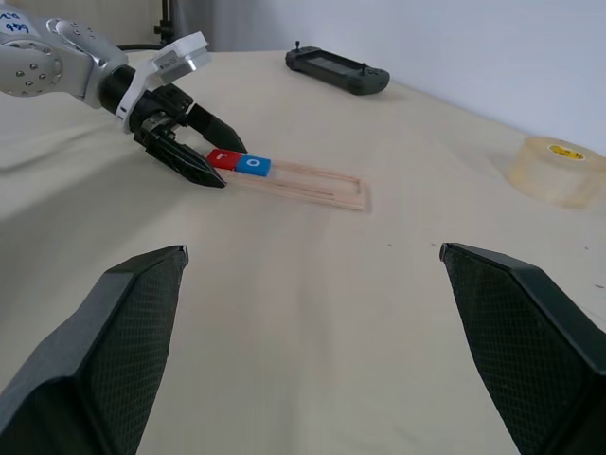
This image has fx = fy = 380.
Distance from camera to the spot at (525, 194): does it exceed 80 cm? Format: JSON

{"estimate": false}

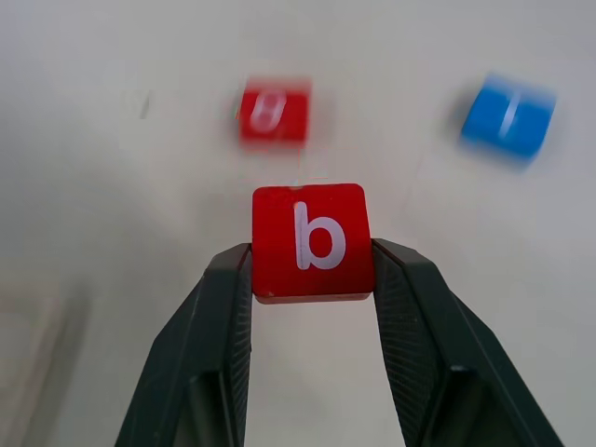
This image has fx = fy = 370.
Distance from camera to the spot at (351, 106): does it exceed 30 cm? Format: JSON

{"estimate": false}

